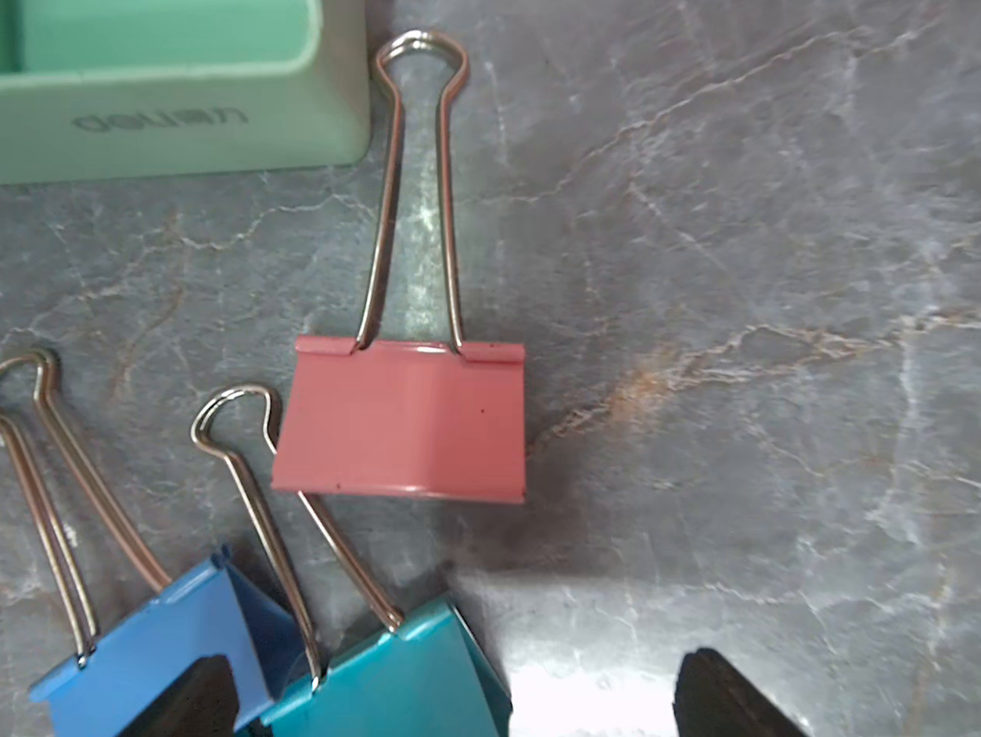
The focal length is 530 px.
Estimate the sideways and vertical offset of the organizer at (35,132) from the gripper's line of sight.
7.8 cm left and 8.2 cm up.
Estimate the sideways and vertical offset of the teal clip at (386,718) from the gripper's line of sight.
1.6 cm left and 2.7 cm down.
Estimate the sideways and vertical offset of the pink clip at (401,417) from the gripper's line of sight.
1.1 cm left and 3.2 cm up.
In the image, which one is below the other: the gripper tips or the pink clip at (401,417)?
The gripper tips.
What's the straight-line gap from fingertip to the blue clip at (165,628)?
6.6 cm.
